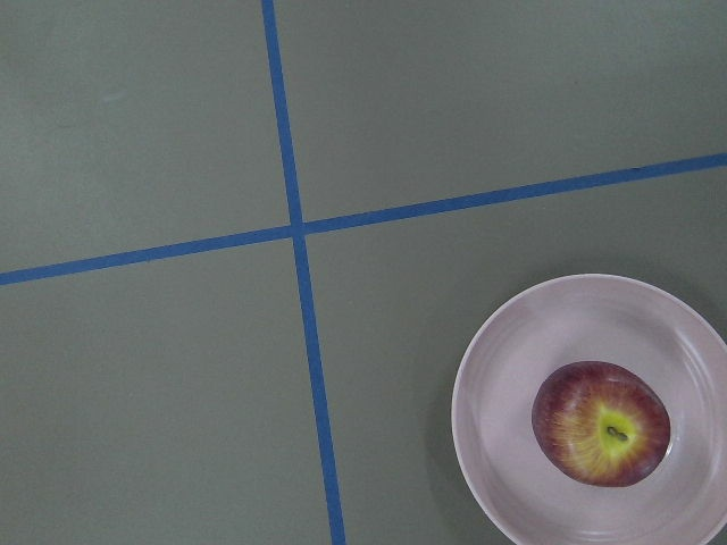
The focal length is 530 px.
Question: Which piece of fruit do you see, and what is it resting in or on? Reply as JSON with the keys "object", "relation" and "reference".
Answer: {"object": "apple", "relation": "in", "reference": "pale pink dish"}

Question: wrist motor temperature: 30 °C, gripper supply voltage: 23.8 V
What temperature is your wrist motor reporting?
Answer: My wrist motor is reporting 30 °C.

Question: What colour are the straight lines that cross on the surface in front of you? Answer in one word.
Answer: Blue

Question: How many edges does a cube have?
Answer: Twelve edges

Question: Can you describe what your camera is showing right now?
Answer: I can see a red apple with a yellow patch around its stem in a pale pink dish, on a grey surface marked with two crossing blue lines.

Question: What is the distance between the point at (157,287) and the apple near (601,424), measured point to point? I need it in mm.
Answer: 337mm.

